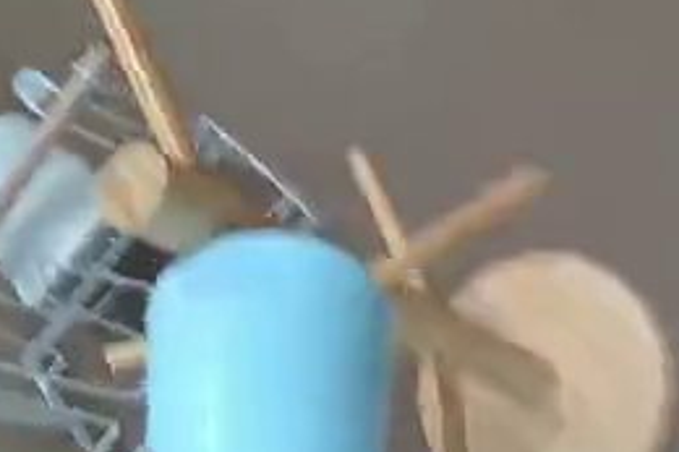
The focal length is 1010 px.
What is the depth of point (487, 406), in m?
0.570
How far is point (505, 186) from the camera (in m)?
0.328
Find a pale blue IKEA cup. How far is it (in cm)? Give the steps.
Position in the image: (270, 330)
Endpoints: (150, 420), (387, 420)
Apparent span = 387 - 150 = 237 px
Physical span ≈ 6.4 cm
Depth = focal length × physical span / apparent span = 1010 × 6.4 / 237 = 27.3 cm
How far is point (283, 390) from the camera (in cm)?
26.2
